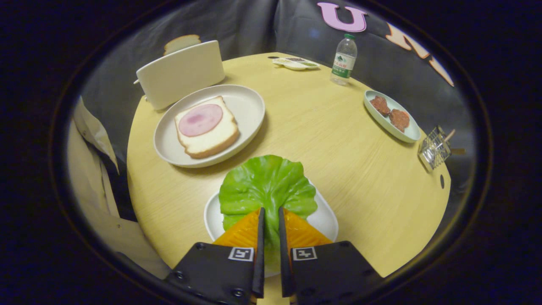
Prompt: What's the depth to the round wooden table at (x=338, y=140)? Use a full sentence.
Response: The z-distance from the camera to the round wooden table at (x=338, y=140) is 8.9 inches.

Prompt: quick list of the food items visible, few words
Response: bread, pink ham-like slice, lettuce, brown patties

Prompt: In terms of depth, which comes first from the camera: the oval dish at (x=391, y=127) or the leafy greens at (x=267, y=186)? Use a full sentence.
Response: In the comparison between the oval dish at (x=391, y=127) and the leafy greens at (x=267, y=186), the closer to the camera is the leafy greens.

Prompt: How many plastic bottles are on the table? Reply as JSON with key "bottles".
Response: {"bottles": 1}

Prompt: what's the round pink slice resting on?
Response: The round pink slice is on top of a slice of bread.

